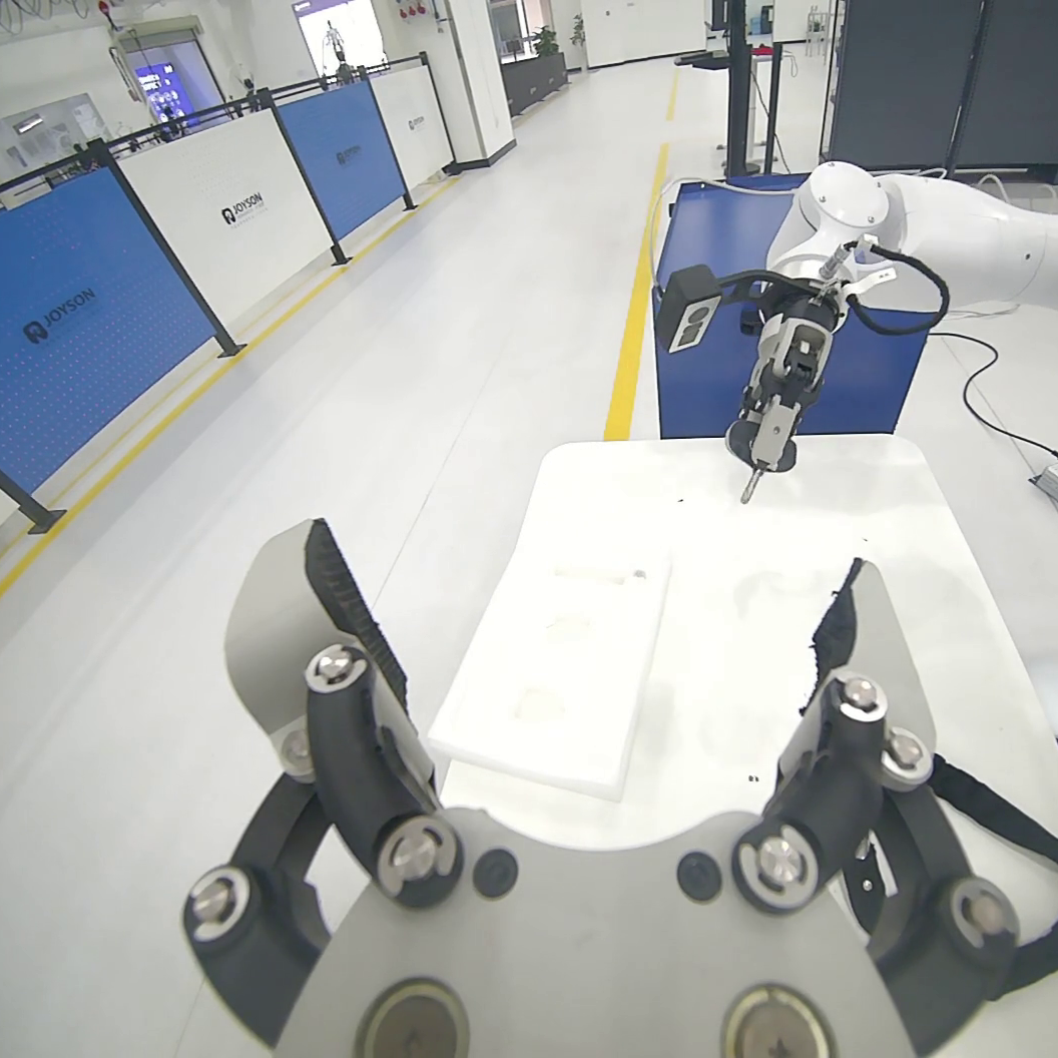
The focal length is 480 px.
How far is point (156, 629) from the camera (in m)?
1.486
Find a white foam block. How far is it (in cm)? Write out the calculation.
Position in the image: (545, 692)
Edges: (472, 640), (646, 678)
Apparent span = √((646 - 472)² + (678 - 640)²) = 178 px
True span ≈ 20.2 cm
Distance from the camera = focal length · true span / apparent span = 480 · 20.2 / 178 = 54.5 cm
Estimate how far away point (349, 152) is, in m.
3.821
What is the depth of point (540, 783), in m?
0.473
